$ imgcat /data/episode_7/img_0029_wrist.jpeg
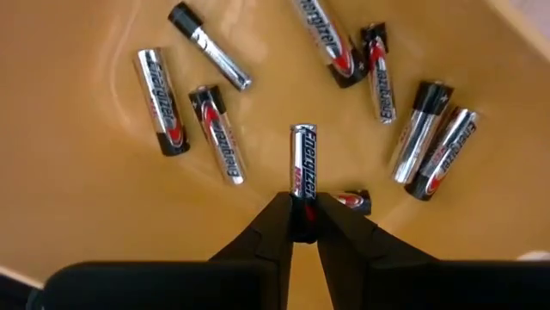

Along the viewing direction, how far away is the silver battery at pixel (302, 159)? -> Roughly 10.0 cm.
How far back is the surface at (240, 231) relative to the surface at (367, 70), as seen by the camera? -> Roughly 2.3 cm.
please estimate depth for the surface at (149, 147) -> Roughly 14.4 cm.
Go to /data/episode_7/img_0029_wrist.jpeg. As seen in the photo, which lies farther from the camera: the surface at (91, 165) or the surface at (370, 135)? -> The surface at (370, 135).
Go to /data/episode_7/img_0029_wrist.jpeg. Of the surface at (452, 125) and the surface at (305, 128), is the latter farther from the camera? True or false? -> False.
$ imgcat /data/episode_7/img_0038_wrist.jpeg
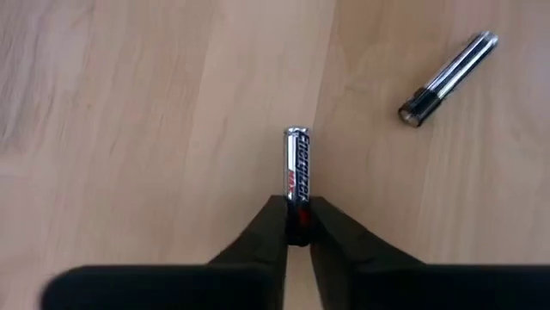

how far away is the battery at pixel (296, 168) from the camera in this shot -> Roughly 8.3 cm.
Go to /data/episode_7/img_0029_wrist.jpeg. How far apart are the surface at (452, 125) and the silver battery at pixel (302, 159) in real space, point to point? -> Roughly 8.4 cm.
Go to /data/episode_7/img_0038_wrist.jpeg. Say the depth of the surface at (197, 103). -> Roughly 8.5 cm.
